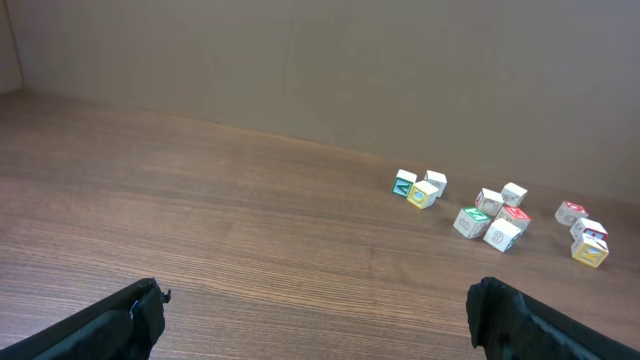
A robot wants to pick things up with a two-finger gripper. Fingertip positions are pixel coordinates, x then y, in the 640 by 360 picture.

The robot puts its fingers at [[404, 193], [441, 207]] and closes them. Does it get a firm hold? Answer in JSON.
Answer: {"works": false, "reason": "finger_hits_object"}

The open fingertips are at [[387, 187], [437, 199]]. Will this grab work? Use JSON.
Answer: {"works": true}

